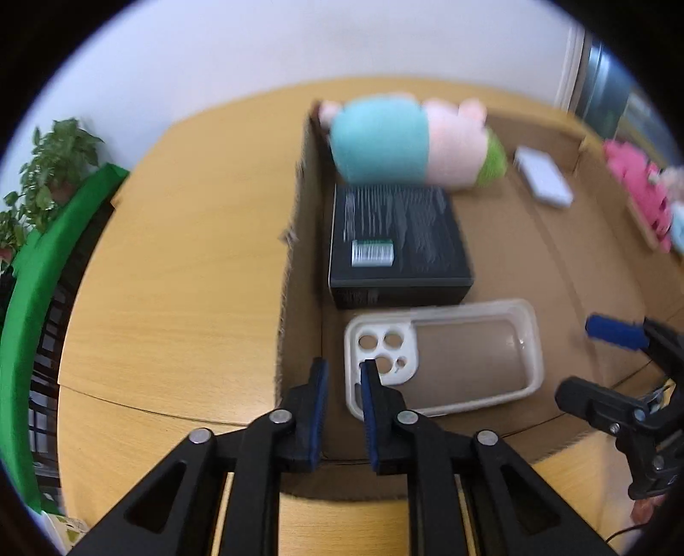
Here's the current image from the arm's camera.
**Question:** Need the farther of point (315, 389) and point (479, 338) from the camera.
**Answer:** point (479, 338)

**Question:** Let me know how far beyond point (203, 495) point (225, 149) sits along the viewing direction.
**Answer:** 33.4 cm

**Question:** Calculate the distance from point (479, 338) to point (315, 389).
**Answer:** 15.0 cm

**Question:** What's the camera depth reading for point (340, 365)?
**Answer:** 18.9 cm

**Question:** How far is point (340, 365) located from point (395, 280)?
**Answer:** 7.4 cm

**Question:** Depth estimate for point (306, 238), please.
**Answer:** 17.6 cm

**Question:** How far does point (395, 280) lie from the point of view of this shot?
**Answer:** 17.0 cm

